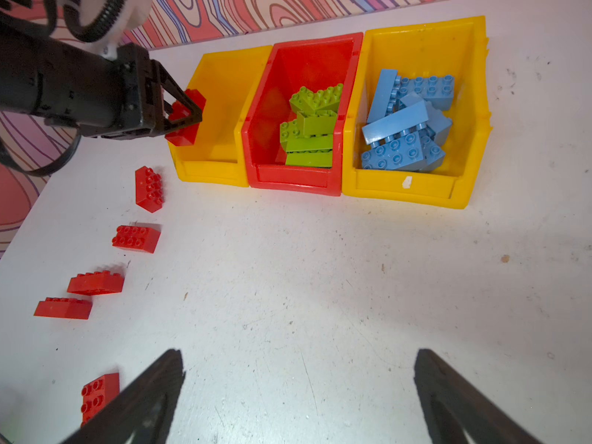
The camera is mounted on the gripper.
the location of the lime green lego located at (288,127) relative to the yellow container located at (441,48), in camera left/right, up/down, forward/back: 0.174 m to the left, 0.059 m down and 0.069 m forward
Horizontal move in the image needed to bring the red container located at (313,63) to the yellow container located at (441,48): right.
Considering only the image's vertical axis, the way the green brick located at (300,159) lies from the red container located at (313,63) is down.
